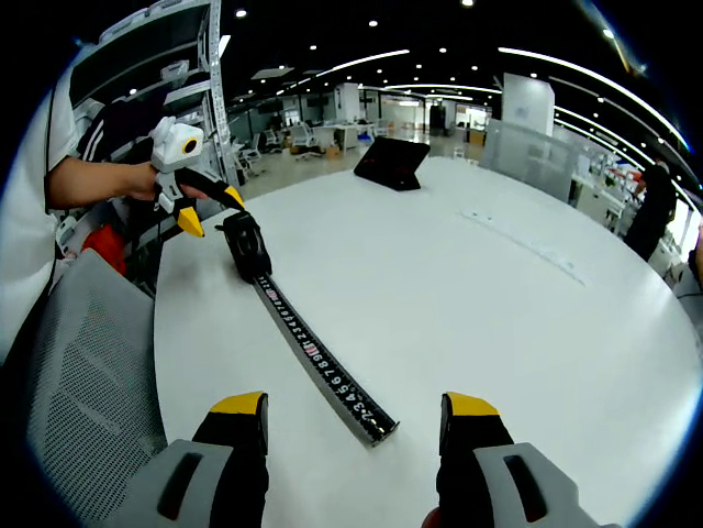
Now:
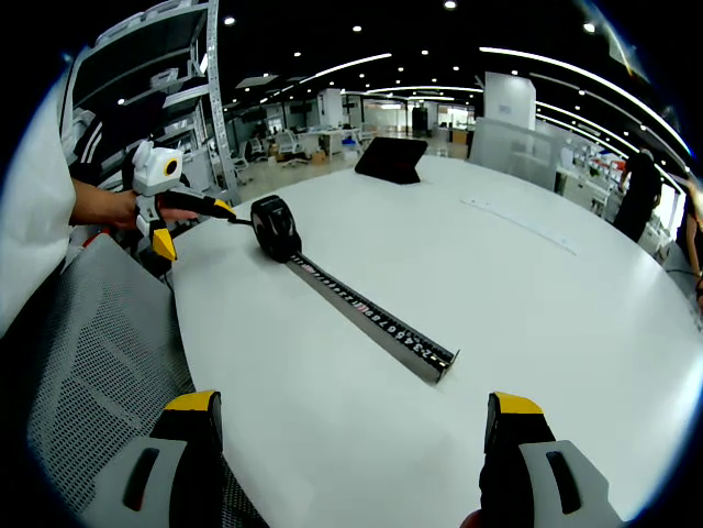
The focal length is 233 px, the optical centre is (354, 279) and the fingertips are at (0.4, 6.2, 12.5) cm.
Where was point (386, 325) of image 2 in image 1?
[331, 374]
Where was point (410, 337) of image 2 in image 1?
[353, 392]
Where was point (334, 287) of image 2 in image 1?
[290, 321]
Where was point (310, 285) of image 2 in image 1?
[270, 314]
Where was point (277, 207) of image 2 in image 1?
[243, 228]
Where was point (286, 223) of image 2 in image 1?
[251, 245]
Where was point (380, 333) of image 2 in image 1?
[324, 384]
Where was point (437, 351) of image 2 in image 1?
[379, 414]
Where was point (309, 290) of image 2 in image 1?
[269, 320]
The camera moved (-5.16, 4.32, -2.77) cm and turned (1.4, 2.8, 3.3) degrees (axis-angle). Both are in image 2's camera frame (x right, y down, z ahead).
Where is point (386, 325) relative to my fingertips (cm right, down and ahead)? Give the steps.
Match in image 1: (331, 374)
Lens distortion: small
Corrected for the turn = (331, 374) rotated by (-1.4, -2.8, -3.3) degrees = (325, 383)
Shift in x = 325 - 386 = -61 px
Pixels from centre = 325 - 354 = -29 px
Depth = (focal length · move right - pixels from centre · move ahead) / shift = (233 · (-5.16) - (-29) · (-2.77)) / (-61) = (-1202.28 - 80.33) / (-61) = -1282.61 / (-61) = 21.0 cm
Right of the camera = (x - centre x) · depth / focal length = (386 - 354) · 21.0 / 233 = 2.9 cm
Down from the camera = (y - centre y) · depth / focal length = (325 - 279) · 21.0 / 233 = 4.1 cm
Offset = (right, down, depth) - fingertips = (2.9, 4.1, 21.0) - (0.4, 6.2, 12.5) = (2.5, -2.1, 8.5) cm
Would the fingertips close on that exact spot? no
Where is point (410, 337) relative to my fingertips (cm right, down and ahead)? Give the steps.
Match in image 1: (353, 392)
Lens distortion: too large to triangulate
Depth ≈ 19.1 cm
Right of the camera ≈ 4.8 cm
Down from the camera ≈ 5.0 cm
Offset = (right, down, depth) - fingertips = (4.8, 5.0, 19.1) - (0.4, 6.2, 12.5) = (4.4, -1.2, 6.6) cm
Would the fingertips close on that exact spot? no
